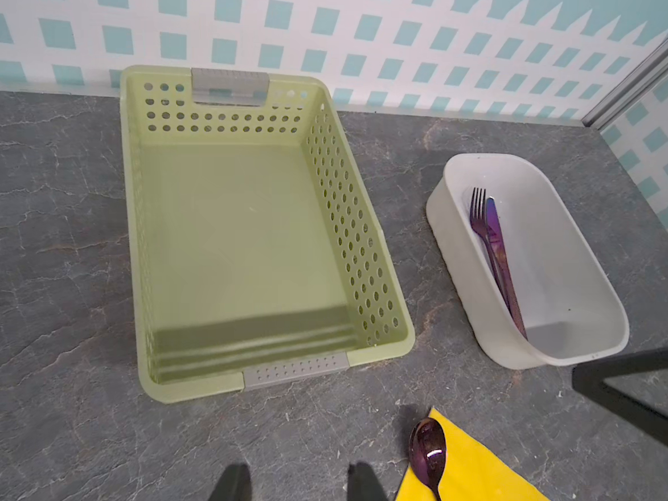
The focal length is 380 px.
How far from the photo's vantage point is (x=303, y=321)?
0.375 metres

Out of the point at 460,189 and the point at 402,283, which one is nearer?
the point at 402,283

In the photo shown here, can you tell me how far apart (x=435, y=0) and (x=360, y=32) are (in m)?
0.100

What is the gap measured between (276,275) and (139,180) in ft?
0.516

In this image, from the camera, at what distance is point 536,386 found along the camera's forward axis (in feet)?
1.450

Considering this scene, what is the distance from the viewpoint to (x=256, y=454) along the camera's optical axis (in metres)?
0.306

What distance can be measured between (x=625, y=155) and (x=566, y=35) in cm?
28.8

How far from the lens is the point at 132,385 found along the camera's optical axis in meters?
0.297

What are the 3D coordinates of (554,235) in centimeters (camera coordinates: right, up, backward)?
(27.3, 1.6, -50.9)

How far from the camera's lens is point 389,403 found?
1.213ft

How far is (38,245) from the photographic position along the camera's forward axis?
0.323 meters

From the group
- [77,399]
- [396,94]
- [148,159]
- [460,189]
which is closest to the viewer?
[77,399]

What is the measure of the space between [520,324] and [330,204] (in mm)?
255

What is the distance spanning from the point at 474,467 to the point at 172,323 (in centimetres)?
30.8

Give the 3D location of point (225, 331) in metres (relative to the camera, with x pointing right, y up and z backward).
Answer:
(-0.101, -0.070, -0.343)

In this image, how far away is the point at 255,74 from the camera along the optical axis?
1.315 feet

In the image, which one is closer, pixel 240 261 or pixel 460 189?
pixel 240 261

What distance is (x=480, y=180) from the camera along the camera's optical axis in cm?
53.2

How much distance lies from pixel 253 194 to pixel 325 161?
0.287 feet

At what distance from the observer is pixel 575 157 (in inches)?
27.63

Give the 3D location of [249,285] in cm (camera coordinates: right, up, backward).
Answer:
(-8.5, -3.3, -37.3)

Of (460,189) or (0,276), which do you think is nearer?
(0,276)

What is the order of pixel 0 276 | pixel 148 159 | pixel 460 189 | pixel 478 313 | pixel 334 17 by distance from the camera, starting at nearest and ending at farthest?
pixel 0 276, pixel 148 159, pixel 478 313, pixel 334 17, pixel 460 189
